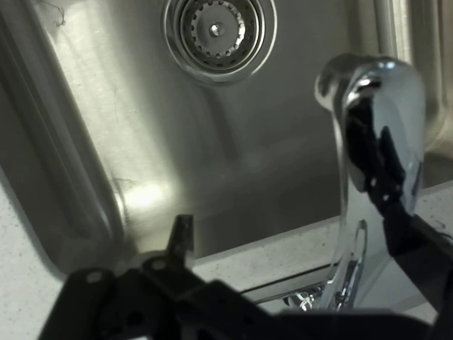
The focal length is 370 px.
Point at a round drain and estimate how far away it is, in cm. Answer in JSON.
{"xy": [221, 27], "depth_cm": 39.2}
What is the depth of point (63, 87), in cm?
36.6
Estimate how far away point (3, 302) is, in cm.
27.3
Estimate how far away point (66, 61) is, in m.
0.363
